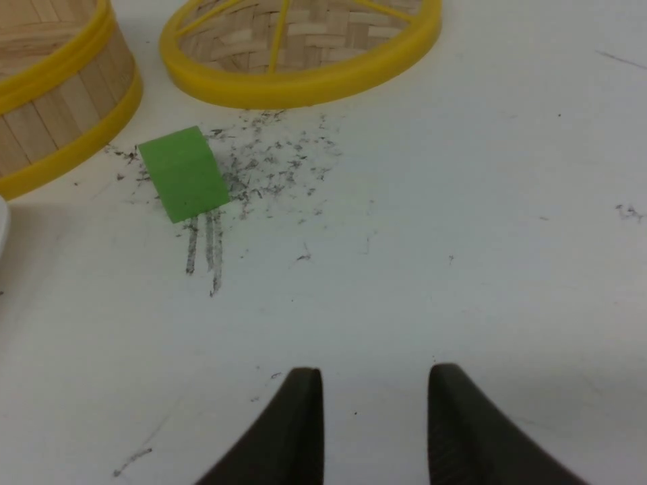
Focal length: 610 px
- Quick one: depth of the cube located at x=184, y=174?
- 32.9 centimeters
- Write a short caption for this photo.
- Gripper above a scuffed white table
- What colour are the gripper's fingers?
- The gripper's fingers are black.
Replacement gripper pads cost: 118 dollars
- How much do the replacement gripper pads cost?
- 118 dollars
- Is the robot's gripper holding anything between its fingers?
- No, it's empty.
